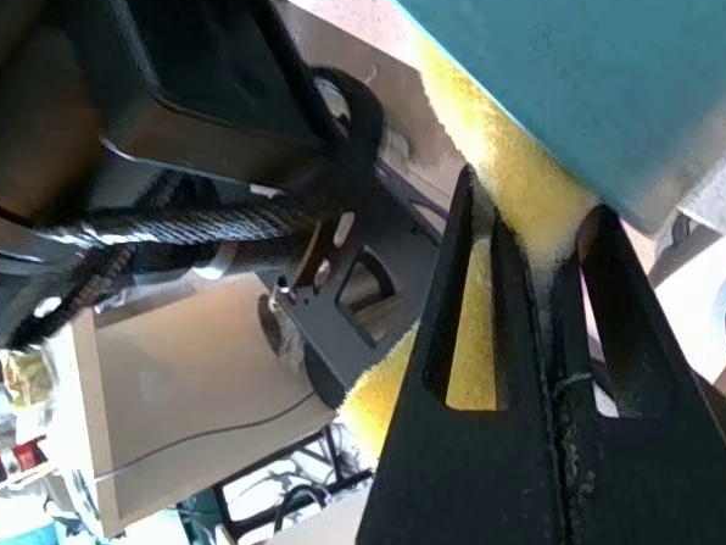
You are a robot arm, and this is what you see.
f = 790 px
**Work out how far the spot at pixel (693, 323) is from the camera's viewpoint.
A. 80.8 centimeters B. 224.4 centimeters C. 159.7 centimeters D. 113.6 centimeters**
D.

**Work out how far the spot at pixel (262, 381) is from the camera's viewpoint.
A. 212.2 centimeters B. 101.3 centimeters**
A.

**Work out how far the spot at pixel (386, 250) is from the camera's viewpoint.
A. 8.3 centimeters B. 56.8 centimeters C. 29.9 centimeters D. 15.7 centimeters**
B.

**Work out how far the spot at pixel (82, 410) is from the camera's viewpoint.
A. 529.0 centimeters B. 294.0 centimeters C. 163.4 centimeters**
C.

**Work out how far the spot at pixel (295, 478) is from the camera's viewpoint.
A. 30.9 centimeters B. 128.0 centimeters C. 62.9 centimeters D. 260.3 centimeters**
D.

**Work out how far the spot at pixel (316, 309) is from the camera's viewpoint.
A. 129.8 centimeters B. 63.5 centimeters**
B.

